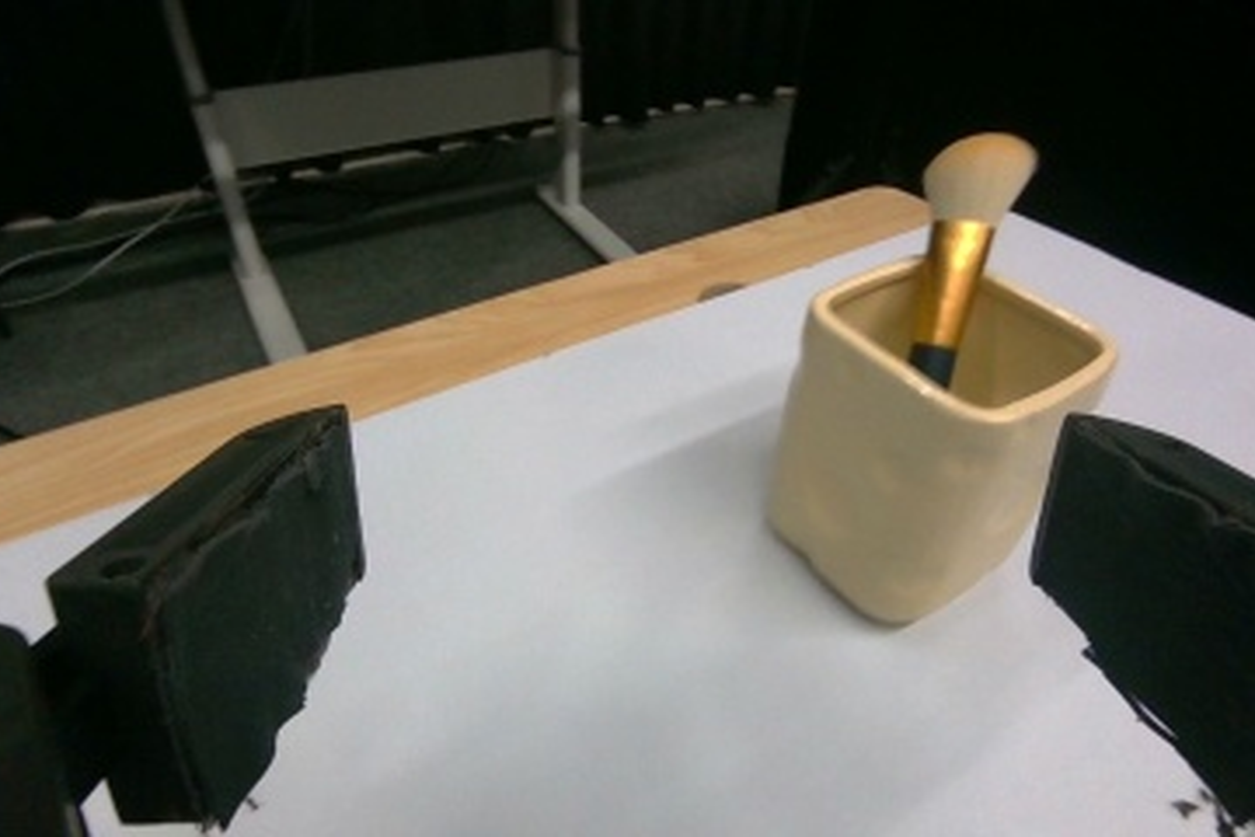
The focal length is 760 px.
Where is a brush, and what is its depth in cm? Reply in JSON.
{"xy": [977, 172], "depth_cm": 26.5}
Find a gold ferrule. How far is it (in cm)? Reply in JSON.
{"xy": [956, 249], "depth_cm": 27.3}
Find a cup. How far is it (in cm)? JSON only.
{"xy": [911, 462], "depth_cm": 24.0}
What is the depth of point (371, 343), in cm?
45.6
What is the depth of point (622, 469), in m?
0.355
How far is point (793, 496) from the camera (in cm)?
29.9
